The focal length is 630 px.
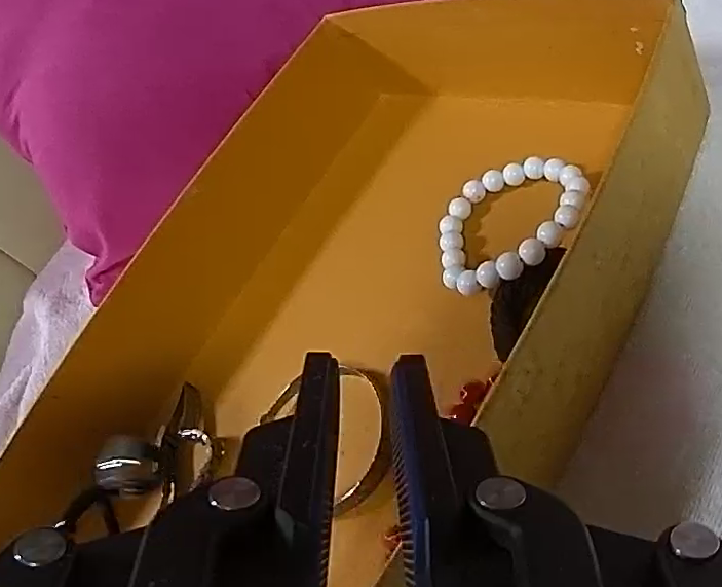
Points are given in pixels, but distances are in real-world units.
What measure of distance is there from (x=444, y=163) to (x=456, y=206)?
4.3cm

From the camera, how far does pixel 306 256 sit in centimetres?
30.7

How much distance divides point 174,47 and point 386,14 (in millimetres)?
123

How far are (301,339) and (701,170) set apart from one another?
181 mm

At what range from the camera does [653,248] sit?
197 millimetres

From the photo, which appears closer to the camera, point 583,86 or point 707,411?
point 707,411

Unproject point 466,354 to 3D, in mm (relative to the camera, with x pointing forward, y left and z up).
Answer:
(226, -38, -22)

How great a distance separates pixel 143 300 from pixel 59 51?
164mm

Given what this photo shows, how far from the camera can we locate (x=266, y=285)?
311 millimetres

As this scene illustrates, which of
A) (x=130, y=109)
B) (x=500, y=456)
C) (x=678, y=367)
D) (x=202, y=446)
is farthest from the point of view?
(x=130, y=109)

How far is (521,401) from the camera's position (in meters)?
0.156

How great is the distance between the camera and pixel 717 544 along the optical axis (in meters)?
0.068

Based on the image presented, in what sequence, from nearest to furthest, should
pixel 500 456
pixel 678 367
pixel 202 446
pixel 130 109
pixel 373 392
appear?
pixel 500 456, pixel 678 367, pixel 373 392, pixel 202 446, pixel 130 109

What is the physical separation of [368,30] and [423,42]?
3.4 cm

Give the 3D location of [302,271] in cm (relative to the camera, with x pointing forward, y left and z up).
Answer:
(30.4, 2.8, 1.0)

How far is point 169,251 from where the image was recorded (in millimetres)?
292

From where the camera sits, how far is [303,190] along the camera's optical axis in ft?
1.092

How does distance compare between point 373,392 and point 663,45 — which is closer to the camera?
point 663,45

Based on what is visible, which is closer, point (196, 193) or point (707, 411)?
point (707, 411)

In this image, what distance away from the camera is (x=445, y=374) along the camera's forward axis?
226 mm

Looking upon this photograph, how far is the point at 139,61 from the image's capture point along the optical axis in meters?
0.321

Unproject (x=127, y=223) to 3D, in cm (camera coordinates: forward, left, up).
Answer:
(35.9, 14.0, 3.9)

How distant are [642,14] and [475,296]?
0.124 meters
